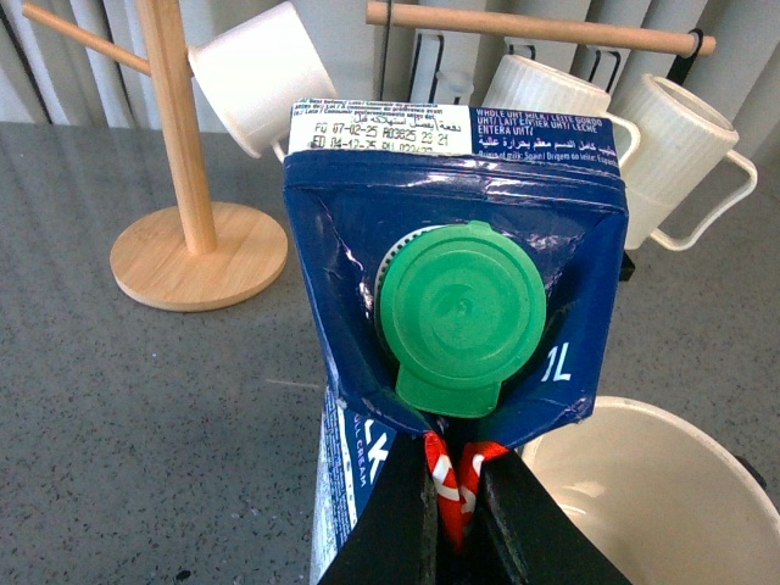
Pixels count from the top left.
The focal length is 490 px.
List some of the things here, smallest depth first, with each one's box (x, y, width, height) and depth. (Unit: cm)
white mug: [522, 396, 258, 189], 21.3 cm
white mug: [189, 1, 147, 159], 27.3 cm
white mug: [613, 74, 144, 177], 30.1 cm
white mug: [483, 55, 158, 111], 30.4 cm
wooden mug rack: [22, 0, 693, 312], 36.4 cm

